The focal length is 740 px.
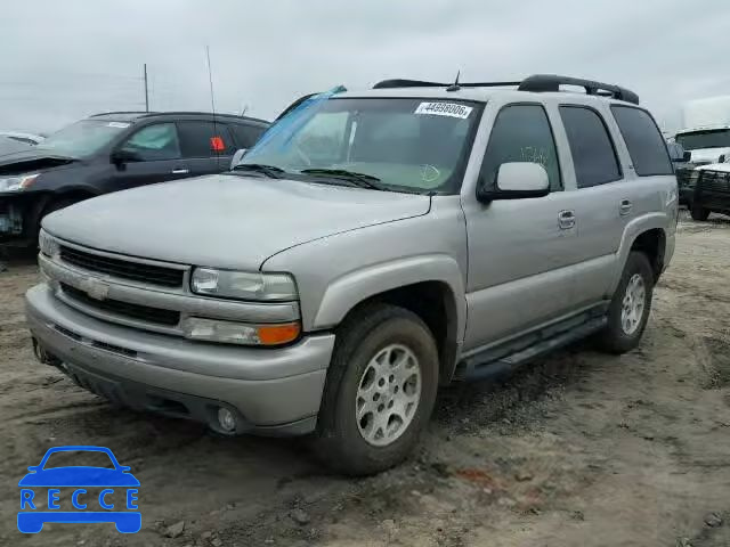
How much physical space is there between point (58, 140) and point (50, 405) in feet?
18.1

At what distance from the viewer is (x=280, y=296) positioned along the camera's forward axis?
2797mm

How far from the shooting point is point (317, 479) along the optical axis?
3350 millimetres

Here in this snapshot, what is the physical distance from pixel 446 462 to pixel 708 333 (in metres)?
3.59

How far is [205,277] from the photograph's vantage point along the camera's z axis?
2.83 metres

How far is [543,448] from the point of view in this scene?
382 centimetres

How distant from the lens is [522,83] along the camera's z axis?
15.1 ft

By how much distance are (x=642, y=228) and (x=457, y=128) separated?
6.80 ft

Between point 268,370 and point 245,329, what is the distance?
0.60 feet

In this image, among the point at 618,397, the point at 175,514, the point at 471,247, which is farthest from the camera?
the point at 618,397

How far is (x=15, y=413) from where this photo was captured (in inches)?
154

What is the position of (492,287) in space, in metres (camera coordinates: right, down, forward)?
(0.66, 0.07, 3.80)

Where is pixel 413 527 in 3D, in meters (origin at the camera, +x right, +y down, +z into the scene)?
(0.20, 1.03, 2.99)

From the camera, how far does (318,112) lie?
4.53m

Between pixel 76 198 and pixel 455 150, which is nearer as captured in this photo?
pixel 455 150

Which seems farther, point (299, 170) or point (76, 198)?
point (76, 198)

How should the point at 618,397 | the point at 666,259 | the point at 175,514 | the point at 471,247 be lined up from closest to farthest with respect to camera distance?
1. the point at 175,514
2. the point at 471,247
3. the point at 618,397
4. the point at 666,259

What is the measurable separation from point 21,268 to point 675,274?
7382mm

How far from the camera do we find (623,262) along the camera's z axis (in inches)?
201

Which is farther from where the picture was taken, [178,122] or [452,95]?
[178,122]

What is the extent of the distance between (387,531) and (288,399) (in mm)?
682

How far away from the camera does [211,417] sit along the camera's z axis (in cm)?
293

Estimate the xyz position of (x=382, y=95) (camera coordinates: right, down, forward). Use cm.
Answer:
(10, -105, 435)
